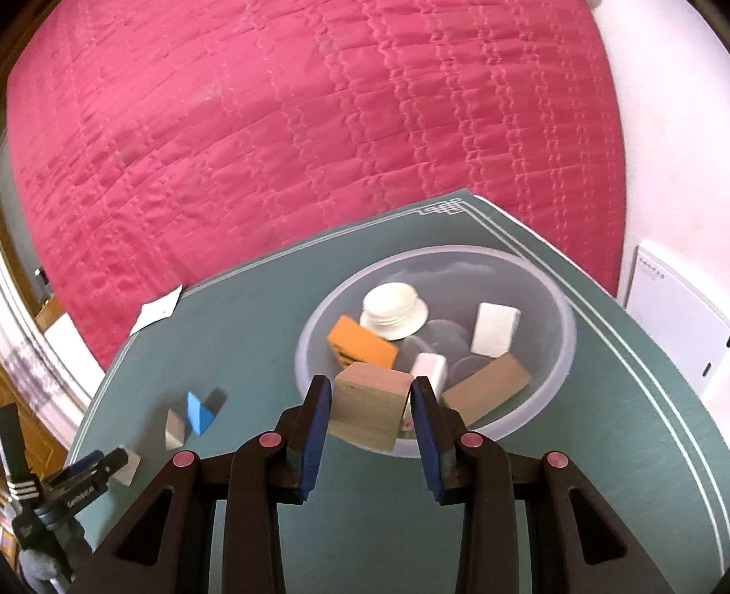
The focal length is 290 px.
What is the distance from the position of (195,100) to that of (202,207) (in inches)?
8.75

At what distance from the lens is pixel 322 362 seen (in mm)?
242

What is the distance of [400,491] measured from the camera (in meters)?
0.154

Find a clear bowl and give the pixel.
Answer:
(316, 318)

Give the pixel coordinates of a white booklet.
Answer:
(673,308)

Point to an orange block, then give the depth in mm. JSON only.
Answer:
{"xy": [363, 347], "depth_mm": 240}

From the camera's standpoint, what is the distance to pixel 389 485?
159 millimetres

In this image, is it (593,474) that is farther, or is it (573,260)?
(573,260)

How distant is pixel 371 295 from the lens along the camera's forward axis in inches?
11.25

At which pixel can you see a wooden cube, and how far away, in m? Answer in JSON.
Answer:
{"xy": [370, 409], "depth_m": 0.108}

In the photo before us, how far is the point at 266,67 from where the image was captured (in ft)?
1.249

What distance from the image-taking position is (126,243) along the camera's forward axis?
513 millimetres

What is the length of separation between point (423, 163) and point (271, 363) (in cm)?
43.4

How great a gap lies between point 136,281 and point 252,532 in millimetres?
753

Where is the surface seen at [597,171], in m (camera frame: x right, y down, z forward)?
(0.554, -0.307, 0.492)

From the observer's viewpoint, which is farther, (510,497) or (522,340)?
(522,340)

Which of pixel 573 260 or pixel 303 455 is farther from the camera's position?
pixel 573 260

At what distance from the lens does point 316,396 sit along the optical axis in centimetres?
9.8

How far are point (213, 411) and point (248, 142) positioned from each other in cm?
45.1

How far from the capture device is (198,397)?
28.0 cm

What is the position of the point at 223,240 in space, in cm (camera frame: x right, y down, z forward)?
(-28.9, -11.7, 54.5)
